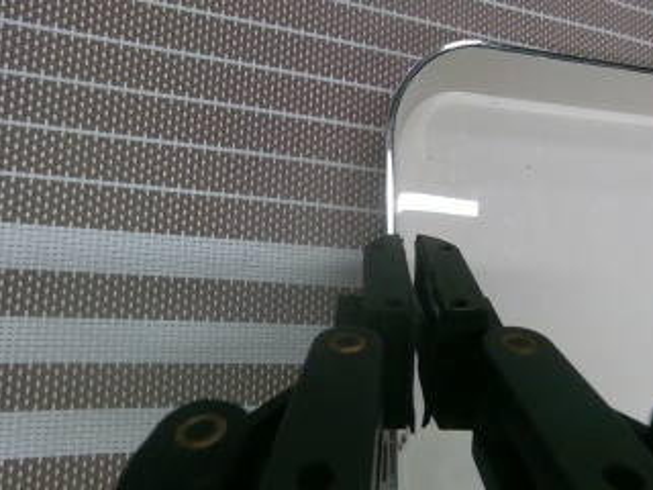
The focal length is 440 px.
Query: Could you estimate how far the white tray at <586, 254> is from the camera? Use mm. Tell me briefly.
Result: The white tray at <586, 254> sits 147 mm from the camera.
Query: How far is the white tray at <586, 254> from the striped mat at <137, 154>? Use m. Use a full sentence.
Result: The Euclidean distance from the white tray at <586, 254> to the striped mat at <137, 154> measures 0.145 m.
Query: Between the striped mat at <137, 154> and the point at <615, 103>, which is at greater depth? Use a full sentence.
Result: Of the two, the striped mat at <137, 154> and the point at <615, 103>, the farther is the point at <615, 103>.
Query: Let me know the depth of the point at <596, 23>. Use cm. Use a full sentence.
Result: Measured from the camera, the point at <596, 23> is 15.6 cm away.
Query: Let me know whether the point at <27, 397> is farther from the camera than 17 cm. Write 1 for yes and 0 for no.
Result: 0
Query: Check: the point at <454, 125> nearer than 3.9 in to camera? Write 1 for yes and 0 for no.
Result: 0
